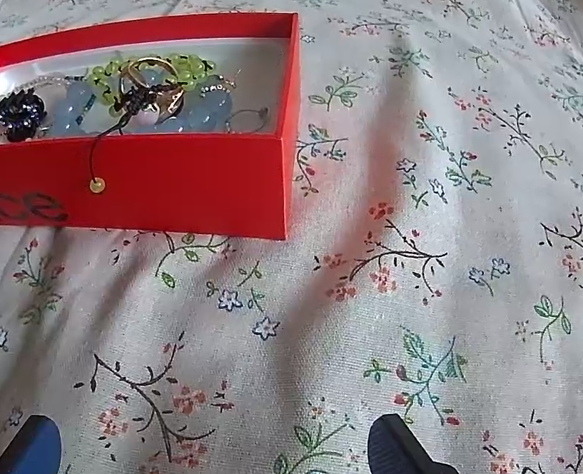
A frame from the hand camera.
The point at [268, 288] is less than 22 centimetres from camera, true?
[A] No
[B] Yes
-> B
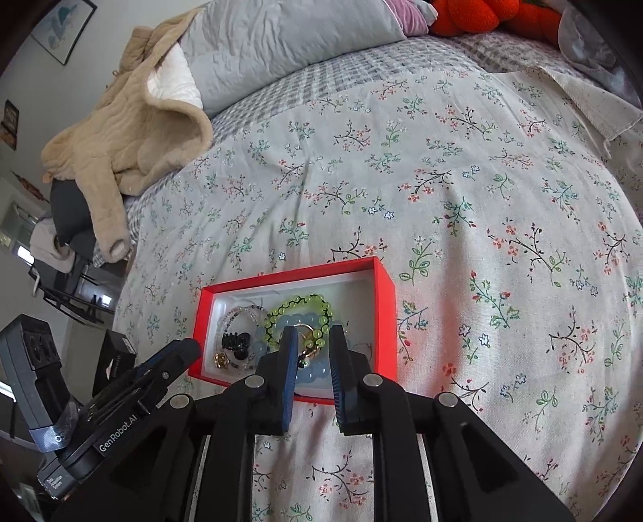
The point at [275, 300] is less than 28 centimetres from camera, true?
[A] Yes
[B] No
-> A
